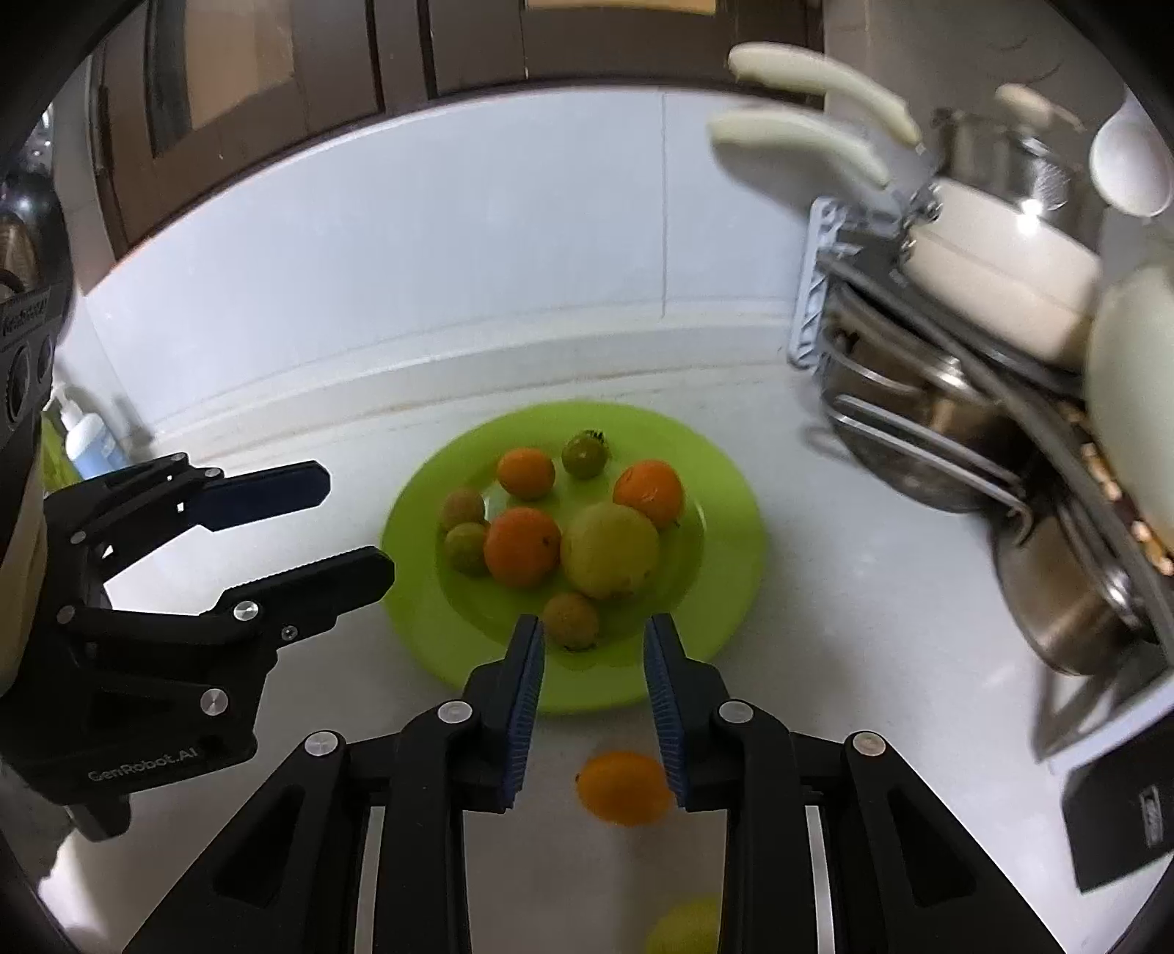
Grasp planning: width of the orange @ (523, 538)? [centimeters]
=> 3.8 cm
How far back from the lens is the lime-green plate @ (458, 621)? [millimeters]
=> 222 mm
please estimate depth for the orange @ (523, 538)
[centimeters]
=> 22.1 cm
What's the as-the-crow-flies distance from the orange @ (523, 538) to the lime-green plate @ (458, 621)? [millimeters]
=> 56 mm
